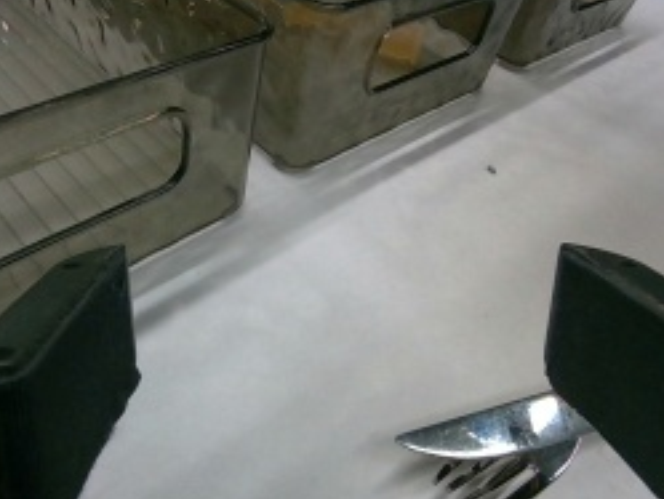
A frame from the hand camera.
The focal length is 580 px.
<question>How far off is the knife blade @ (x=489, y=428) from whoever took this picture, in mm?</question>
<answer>178mm</answer>
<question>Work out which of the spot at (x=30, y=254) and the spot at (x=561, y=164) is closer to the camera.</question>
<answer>The spot at (x=30, y=254)</answer>
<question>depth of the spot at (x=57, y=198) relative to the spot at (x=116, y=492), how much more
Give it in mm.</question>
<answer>60mm</answer>
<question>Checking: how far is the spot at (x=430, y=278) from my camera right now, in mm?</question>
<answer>226mm</answer>
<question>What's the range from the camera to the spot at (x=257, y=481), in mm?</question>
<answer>160mm</answer>
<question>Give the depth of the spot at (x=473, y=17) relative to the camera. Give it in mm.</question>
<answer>301mm</answer>
